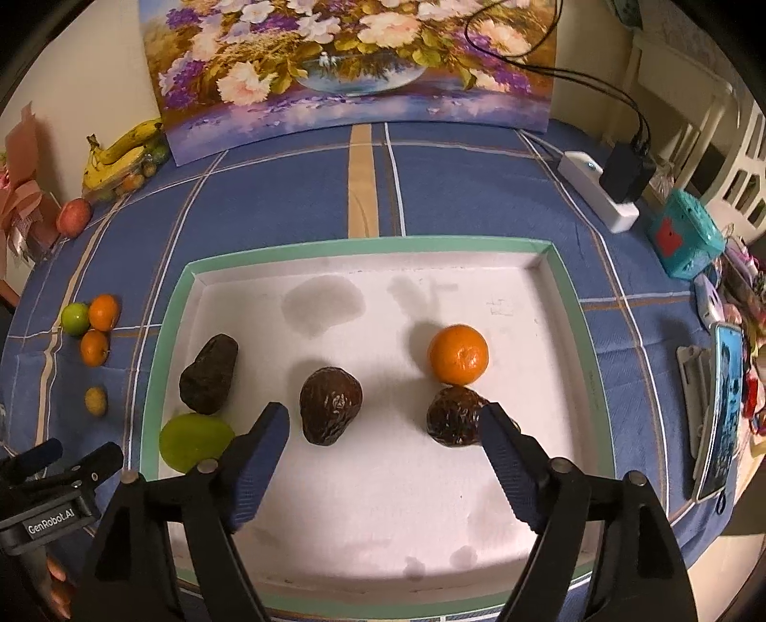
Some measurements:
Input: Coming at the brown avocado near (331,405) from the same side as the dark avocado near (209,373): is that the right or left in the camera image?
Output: Left.
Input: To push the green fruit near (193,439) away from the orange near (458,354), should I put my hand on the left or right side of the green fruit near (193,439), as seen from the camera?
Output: Right.
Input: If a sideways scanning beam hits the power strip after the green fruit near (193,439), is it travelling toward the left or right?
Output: Right.
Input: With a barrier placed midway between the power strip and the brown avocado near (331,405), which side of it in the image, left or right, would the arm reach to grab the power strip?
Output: Right.
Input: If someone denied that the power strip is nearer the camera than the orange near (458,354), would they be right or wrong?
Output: Right.
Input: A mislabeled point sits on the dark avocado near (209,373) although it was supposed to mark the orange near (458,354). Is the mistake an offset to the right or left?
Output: Left.
